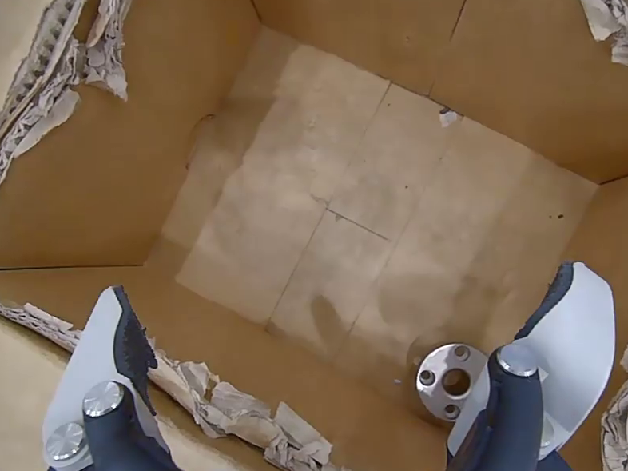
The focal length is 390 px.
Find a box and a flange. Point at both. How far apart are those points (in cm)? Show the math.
Box: pixel (352, 1), depth ≈ 22.1 cm
Flange: pixel (435, 392), depth ≈ 27.1 cm
Gap in the image plane ≈ 25.4 cm
Depth gap = 27.1 - 22.1 = 5.0 cm
Distance = √(gap in the image plane² + depth gap²) = √(25.4² + 5.0²) = 25.9 cm
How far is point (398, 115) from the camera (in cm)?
29.3
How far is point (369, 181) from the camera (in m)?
0.297
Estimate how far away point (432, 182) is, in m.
0.293
